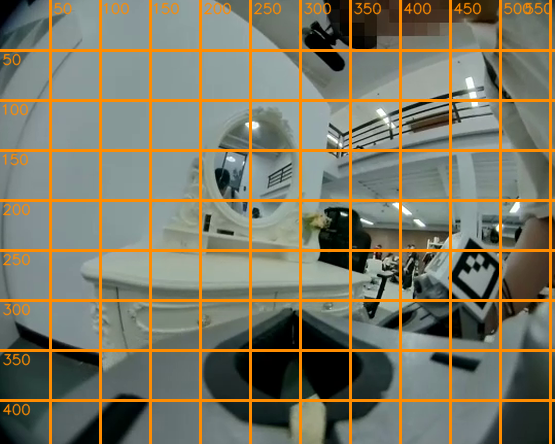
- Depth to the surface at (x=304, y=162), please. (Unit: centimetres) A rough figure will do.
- 95cm.
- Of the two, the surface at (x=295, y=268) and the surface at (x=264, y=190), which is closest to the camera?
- The surface at (x=295, y=268).
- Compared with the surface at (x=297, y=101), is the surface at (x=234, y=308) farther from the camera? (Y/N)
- N.
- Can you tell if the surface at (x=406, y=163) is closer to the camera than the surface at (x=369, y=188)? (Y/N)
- Y.
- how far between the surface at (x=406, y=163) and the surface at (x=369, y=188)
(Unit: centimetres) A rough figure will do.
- 172cm.
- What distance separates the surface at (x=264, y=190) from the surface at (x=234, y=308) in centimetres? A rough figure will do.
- 66cm.
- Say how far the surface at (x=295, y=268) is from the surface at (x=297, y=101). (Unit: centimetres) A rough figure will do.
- 108cm.
